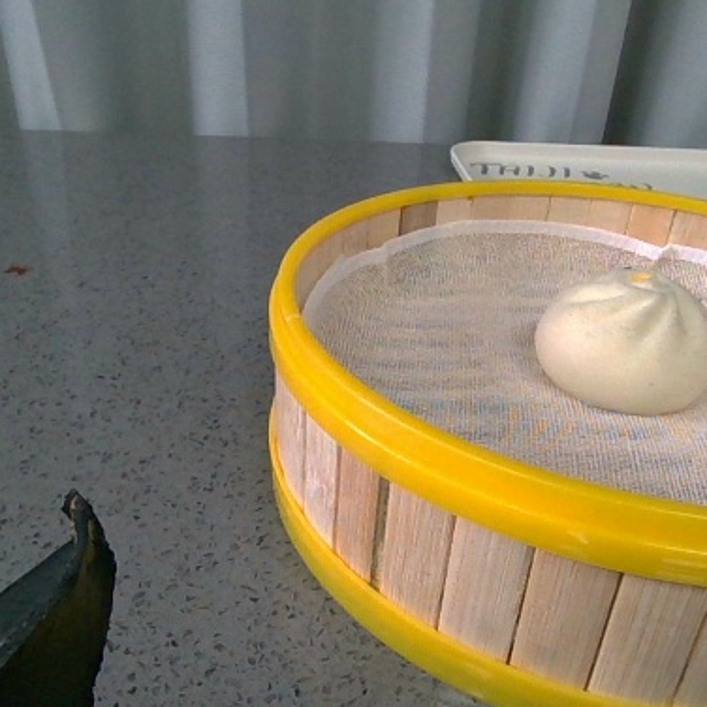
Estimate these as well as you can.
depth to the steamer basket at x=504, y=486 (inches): 6
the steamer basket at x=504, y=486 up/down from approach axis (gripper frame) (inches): down 1
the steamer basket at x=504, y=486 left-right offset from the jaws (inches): right 1
